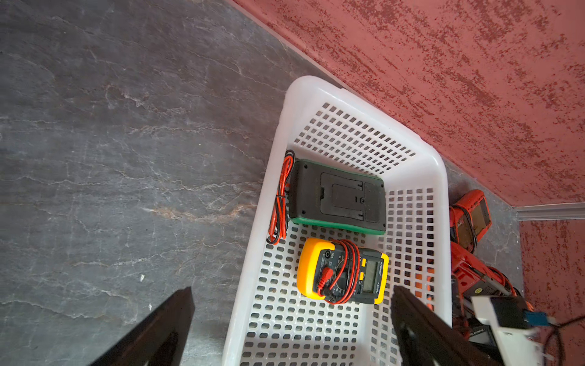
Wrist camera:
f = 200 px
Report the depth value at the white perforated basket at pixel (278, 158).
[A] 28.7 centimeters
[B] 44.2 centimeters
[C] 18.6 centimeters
C

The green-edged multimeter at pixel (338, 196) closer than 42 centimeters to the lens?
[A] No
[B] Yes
B

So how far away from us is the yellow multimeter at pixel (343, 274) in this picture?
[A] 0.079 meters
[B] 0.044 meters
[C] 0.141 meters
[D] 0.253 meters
D

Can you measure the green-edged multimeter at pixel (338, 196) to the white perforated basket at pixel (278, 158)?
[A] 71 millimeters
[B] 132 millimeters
B

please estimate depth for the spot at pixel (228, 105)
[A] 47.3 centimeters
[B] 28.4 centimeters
B

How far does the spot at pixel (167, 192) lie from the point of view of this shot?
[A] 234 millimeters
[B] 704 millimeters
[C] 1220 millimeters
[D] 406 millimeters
A

